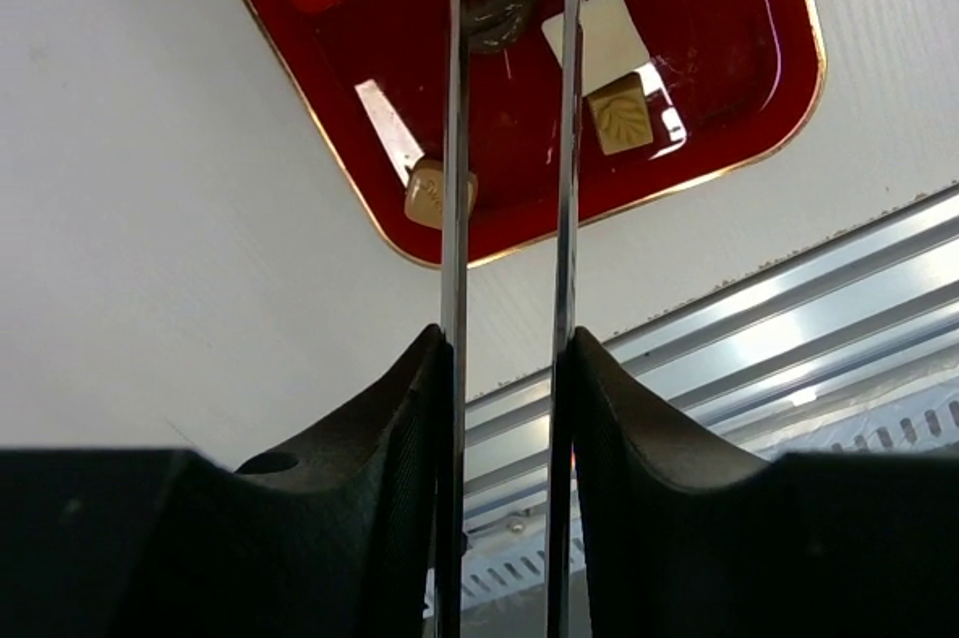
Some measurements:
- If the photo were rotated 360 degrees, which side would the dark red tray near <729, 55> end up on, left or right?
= right
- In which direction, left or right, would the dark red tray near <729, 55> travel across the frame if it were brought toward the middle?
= left
